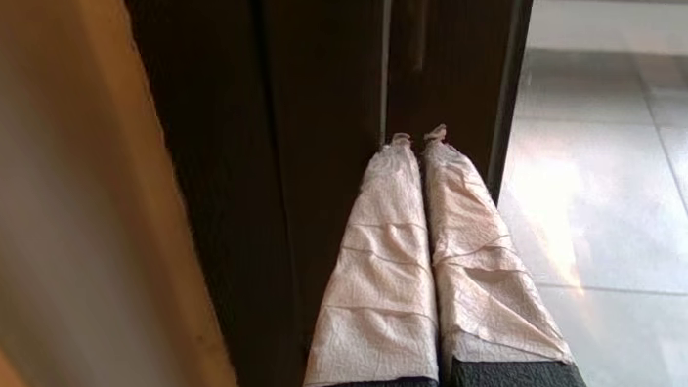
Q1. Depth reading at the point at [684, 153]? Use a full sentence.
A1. From the lens, the point at [684, 153] is about 1.70 m away.

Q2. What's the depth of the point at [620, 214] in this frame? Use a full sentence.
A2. From the viewpoint of this photo, the point at [620, 214] is 1.56 m away.

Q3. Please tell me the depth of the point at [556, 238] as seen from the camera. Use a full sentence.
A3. Judging by eye, the point at [556, 238] is 1.52 m from the camera.

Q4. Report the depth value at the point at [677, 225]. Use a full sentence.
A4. The distance from the camera to the point at [677, 225] comes out to 1.52 m.

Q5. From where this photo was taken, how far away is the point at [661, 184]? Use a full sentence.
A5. The depth of the point at [661, 184] is 1.62 m.

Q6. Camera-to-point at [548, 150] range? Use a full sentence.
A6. The point at [548, 150] sits 1.74 m from the camera.

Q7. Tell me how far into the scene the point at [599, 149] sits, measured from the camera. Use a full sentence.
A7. The estimated depth of the point at [599, 149] from the camera is 1.73 m.

